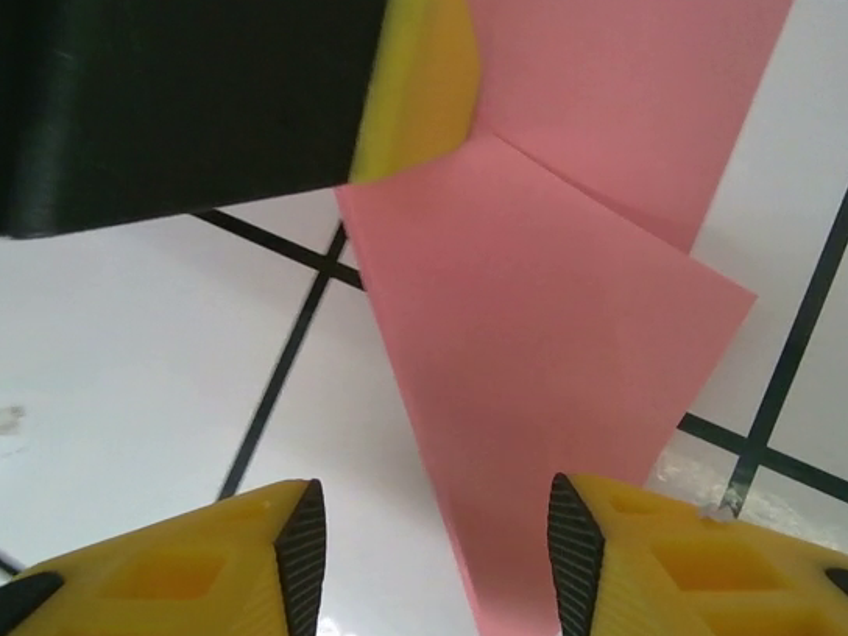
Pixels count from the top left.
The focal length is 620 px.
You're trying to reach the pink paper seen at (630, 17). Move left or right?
right
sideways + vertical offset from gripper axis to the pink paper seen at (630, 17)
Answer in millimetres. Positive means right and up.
(45, 64)
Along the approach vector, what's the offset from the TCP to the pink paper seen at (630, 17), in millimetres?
85
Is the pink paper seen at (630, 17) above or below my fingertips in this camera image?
above
